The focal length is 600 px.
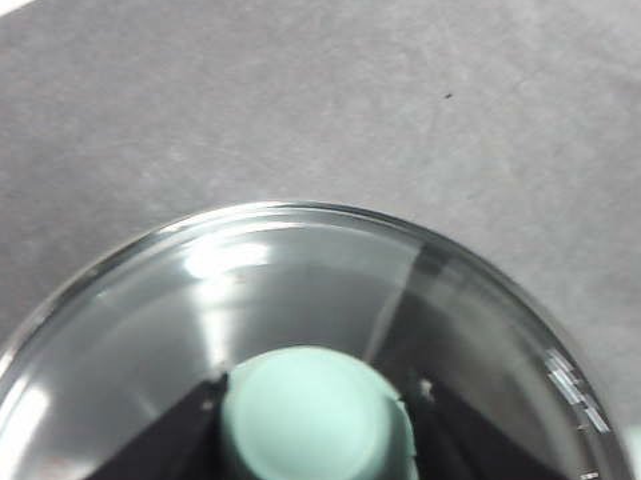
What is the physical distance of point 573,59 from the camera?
17.91 inches

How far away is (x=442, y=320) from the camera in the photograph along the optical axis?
168 millimetres

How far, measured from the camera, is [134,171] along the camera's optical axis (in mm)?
373

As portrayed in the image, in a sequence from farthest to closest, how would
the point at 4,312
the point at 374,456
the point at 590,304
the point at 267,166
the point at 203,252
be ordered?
1. the point at 267,166
2. the point at 590,304
3. the point at 4,312
4. the point at 203,252
5. the point at 374,456

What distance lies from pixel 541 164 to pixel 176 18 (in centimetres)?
28.5

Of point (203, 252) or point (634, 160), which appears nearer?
point (203, 252)

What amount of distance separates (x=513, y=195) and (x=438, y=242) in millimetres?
222

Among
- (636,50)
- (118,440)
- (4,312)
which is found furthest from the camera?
(636,50)

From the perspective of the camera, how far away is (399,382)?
6.40 inches

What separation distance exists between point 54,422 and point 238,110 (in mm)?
291

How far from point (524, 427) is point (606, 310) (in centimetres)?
21.3

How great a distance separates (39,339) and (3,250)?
0.210 meters

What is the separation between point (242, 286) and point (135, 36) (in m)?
0.336

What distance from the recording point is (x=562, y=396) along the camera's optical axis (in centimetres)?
15.2

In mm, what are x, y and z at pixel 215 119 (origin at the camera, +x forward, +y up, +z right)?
(401, 80, -69)

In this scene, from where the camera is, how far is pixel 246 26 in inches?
18.03

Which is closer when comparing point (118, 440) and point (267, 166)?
point (118, 440)

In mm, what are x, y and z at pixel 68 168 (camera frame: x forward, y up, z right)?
(371, 44, -154)

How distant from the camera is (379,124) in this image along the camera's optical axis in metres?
0.407

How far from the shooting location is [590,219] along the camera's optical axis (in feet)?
1.214

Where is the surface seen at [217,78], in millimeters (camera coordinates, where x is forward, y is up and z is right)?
(424, 113, -72)

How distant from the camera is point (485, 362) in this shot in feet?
0.527

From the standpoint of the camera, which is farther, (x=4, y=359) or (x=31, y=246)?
(x=31, y=246)
